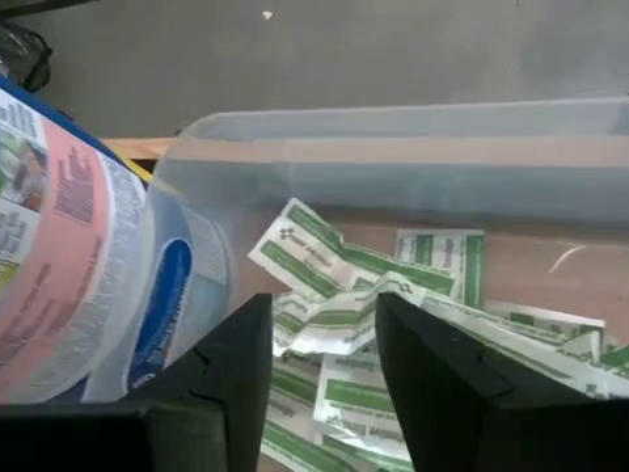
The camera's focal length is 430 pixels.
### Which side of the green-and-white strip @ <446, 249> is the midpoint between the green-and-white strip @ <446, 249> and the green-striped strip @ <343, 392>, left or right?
left

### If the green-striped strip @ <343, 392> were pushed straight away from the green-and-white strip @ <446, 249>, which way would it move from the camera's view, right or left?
left

